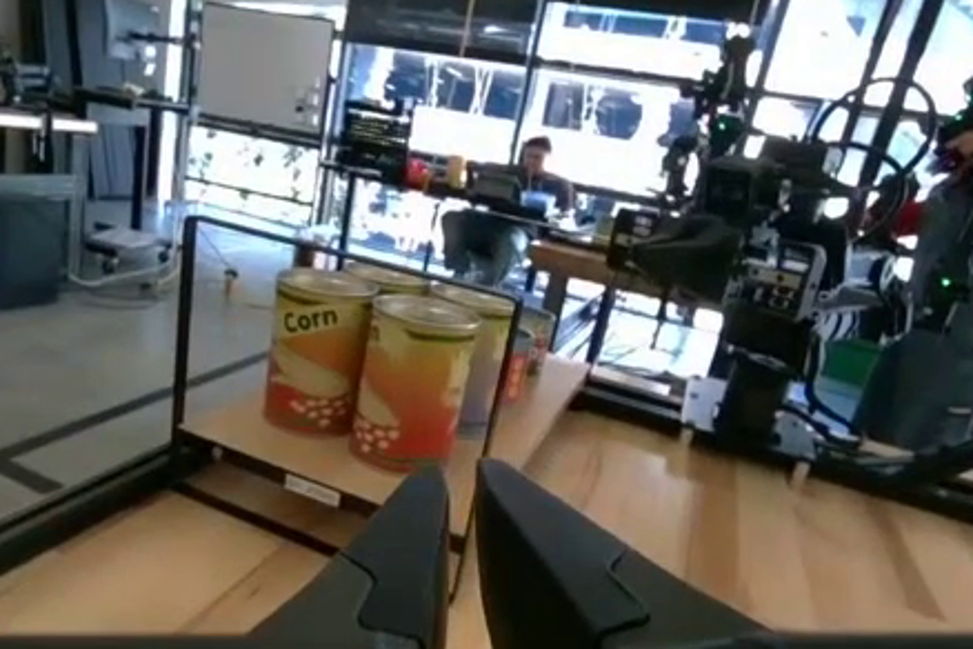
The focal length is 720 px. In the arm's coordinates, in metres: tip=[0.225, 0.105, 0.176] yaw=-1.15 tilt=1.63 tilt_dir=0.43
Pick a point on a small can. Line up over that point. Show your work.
Small can: at (323, 296)
Where the gripper would land: below the picture
Error right in the picture ≈ -0.047 m
Error up in the picture ≈ 0.342 m
Picture right, in the arm's axes = (cos(yaw), sin(yaw)) = (cos(-1.15), sin(-1.15)) = (0.408, -0.913)
Picture up, in the arm's axes = (-sin(yaw), cos(yaw)) = (0.913, 0.408)
Move = error right × picture right + error up × picture up = -0.047 × (0.408, -0.913) + 0.342 × (0.913, 0.408) = (0.293, 0.182) m
Goal = tip + move = (0.225, 0.105) + (0.293, 0.182) = (0.518, 0.287) m
Distance to move = √(0.293² + 0.182²) = 0.345 m
Lined up before the move (within 0.02 m)? 0.345 ≥ 0.02, so no
